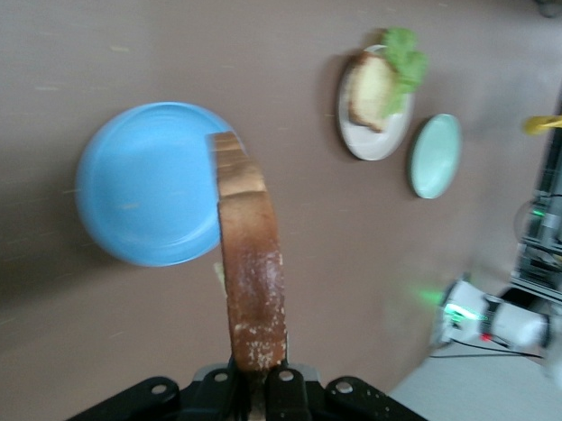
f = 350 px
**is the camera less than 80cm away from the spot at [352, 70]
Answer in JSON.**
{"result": true}

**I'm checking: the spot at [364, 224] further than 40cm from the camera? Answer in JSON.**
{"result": true}

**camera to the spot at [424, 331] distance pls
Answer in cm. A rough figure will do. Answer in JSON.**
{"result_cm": 112}

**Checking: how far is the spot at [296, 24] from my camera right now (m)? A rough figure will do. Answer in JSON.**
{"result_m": 0.50}

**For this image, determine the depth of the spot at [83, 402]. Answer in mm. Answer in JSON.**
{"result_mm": 438}

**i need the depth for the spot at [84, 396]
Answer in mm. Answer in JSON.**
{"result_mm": 437}

